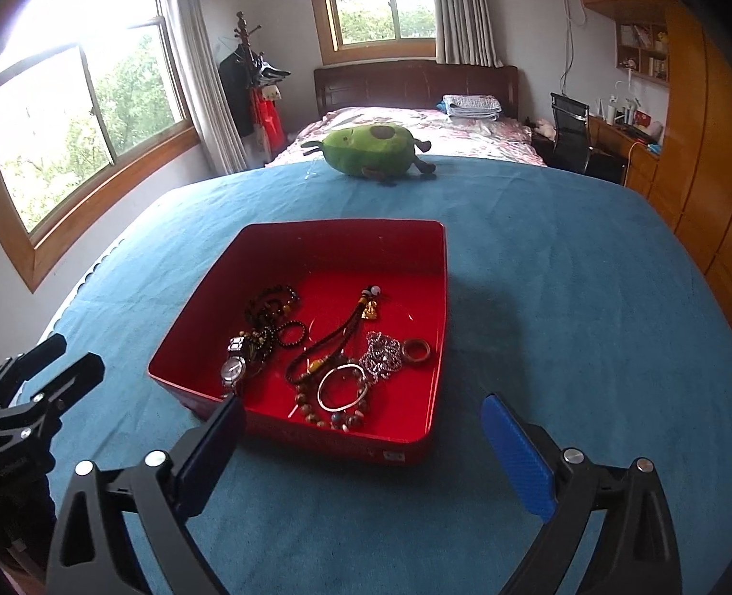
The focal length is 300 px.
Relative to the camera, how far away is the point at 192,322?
27.2cm

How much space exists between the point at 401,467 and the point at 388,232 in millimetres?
237

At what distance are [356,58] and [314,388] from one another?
2.849m

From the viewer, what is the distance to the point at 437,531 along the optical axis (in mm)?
160

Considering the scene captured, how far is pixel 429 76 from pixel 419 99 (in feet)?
0.801

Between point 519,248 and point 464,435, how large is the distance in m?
0.263

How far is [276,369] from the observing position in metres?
0.277

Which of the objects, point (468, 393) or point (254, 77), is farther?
point (254, 77)

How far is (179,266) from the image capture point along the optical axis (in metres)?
0.440

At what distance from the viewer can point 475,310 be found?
11.72 inches

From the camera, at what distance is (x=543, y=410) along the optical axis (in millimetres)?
211

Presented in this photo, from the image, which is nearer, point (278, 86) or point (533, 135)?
point (533, 135)

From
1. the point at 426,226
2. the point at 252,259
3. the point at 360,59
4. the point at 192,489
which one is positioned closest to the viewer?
the point at 192,489

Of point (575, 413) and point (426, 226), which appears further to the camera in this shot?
point (426, 226)

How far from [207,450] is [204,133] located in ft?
7.104

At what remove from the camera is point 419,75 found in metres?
1.990

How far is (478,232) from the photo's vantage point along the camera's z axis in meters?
0.389

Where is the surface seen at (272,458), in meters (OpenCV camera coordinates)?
(-0.080, 0.136, 0.215)

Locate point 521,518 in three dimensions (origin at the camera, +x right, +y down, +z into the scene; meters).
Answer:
(0.119, 0.166, 0.153)

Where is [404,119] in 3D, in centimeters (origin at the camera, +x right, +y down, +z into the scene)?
(29.0, -135.3, 193.0)

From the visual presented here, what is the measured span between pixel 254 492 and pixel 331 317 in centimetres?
19.4

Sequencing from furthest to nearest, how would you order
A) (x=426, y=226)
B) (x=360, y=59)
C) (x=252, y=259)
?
(x=360, y=59), (x=252, y=259), (x=426, y=226)

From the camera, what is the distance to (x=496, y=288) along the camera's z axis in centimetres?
31.5
